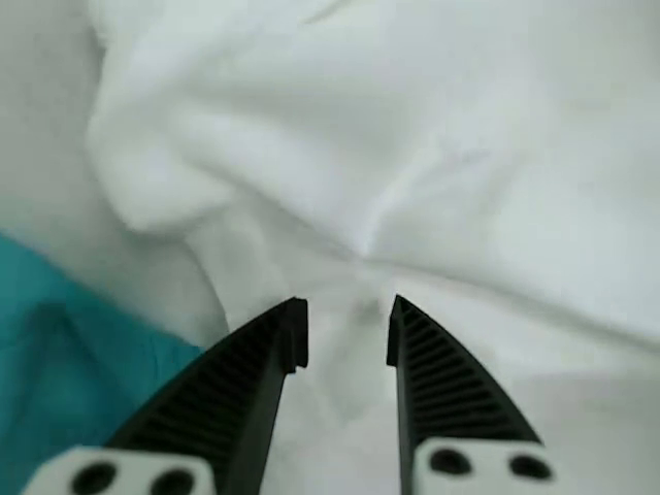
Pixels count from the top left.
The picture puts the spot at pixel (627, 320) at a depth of one hundred fifty-three millimetres.
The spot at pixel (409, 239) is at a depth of one hundred thirty-six millimetres.
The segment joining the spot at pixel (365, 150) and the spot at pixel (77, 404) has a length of one hundred fifteen millimetres.
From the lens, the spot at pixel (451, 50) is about one hundred fourteen millimetres away.
